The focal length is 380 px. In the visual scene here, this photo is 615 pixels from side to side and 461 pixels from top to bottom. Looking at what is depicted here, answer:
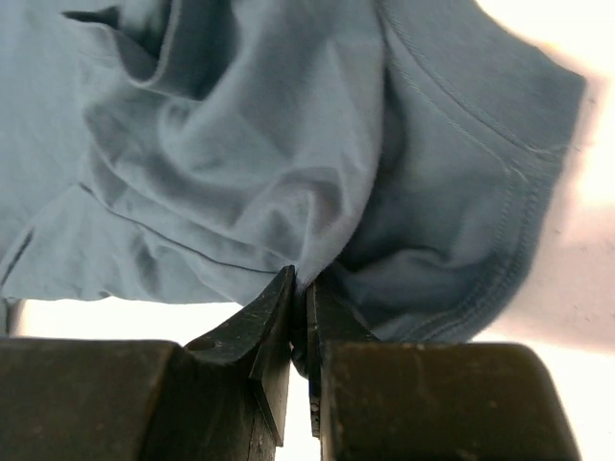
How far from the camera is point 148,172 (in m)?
0.192

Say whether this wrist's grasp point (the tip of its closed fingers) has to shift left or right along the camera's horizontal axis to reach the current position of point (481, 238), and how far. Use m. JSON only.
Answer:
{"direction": "right", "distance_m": 0.064}

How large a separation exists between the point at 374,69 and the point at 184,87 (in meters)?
0.078

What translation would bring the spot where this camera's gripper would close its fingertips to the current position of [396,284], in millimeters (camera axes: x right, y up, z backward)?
(39, -5, -6)

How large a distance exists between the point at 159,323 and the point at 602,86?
10.67 inches

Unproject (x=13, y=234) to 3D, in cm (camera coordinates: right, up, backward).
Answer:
(-27.4, -0.6, -33.9)

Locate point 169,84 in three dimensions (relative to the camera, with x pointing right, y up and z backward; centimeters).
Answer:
(-5.8, 5.8, -15.0)

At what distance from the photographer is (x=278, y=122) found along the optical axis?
15.5cm

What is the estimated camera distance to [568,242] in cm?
12.6

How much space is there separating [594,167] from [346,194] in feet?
0.264

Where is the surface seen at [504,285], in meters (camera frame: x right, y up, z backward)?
(0.069, -0.021, -0.136)

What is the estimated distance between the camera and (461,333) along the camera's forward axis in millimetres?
148

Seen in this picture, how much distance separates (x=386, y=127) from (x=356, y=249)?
0.170 feet

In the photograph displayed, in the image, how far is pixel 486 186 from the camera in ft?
0.421

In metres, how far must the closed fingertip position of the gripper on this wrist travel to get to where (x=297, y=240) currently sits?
0.021

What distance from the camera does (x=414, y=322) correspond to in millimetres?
155

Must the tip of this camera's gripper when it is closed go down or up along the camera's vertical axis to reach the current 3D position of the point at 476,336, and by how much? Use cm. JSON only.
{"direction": "down", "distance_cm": 2.5}

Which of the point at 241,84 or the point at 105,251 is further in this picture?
the point at 105,251

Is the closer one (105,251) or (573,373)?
(573,373)

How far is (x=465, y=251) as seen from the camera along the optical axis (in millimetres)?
138

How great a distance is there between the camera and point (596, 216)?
0.120 m

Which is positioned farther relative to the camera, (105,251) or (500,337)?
(105,251)

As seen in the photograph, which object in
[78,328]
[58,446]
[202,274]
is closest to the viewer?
[58,446]

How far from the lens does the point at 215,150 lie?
17.1cm

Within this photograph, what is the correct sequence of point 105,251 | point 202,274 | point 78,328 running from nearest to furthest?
1. point 202,274
2. point 105,251
3. point 78,328

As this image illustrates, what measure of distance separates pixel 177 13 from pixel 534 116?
0.128 m

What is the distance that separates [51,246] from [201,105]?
199mm
